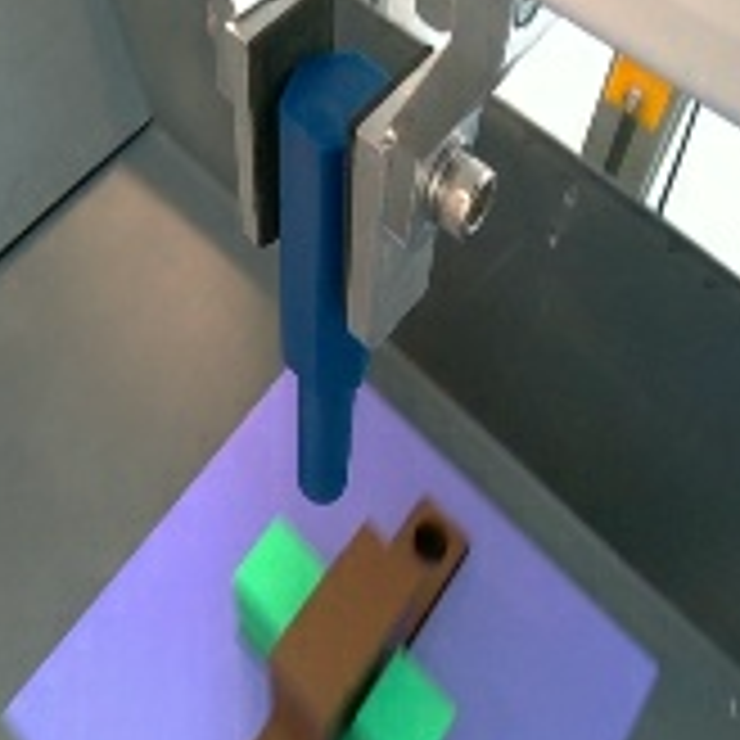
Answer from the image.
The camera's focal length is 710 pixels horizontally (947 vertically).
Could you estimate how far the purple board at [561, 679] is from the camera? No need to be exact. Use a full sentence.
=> The purple board at [561, 679] lies at roughly 36 centimeters from the camera.
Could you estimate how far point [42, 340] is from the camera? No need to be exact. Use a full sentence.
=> Point [42, 340] lies at roughly 47 centimeters from the camera.
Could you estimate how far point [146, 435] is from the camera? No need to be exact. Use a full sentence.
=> Point [146, 435] lies at roughly 45 centimeters from the camera.
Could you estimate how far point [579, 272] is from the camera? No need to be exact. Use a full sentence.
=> Point [579, 272] lies at roughly 40 centimeters from the camera.
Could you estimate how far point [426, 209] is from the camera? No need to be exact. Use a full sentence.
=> Point [426, 209] lies at roughly 12 centimeters from the camera.
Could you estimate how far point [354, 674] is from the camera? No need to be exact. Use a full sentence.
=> Point [354, 674] lies at roughly 27 centimeters from the camera.
